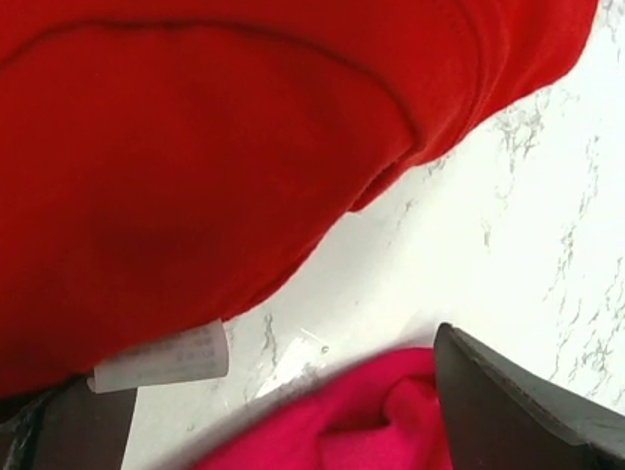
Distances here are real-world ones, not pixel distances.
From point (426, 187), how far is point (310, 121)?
0.132 m

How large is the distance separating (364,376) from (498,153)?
0.113 m

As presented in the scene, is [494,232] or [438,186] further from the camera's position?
[494,232]

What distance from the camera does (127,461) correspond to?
0.214 meters

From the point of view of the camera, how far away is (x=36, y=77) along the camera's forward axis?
0.342 ft

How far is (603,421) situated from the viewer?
0.090m

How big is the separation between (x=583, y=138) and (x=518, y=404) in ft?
0.720

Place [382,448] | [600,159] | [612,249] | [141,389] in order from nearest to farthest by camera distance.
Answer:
[141,389]
[382,448]
[600,159]
[612,249]

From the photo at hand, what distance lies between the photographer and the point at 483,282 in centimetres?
27.6

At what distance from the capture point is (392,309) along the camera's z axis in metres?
0.255

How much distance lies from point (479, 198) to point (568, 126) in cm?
5.7

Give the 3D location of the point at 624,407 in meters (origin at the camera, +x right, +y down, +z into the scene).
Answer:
(0.198, 0.110, 0.370)

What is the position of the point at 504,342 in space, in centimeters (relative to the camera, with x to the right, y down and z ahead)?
(9.7, 5.4, 29.6)

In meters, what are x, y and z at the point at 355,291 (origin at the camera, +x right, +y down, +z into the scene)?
(0.017, 0.023, 0.242)

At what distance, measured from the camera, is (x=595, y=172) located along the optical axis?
29.2 cm

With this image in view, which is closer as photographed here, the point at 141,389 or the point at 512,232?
the point at 141,389

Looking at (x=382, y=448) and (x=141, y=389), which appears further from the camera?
(x=382, y=448)

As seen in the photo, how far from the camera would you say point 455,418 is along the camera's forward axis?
0.432ft

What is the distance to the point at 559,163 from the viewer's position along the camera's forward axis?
0.278 metres

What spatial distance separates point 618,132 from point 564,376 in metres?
0.135

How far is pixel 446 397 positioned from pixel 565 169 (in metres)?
0.180

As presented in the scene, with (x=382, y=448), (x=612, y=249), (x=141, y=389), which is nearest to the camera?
(x=141, y=389)

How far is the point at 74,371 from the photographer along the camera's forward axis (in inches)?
4.22
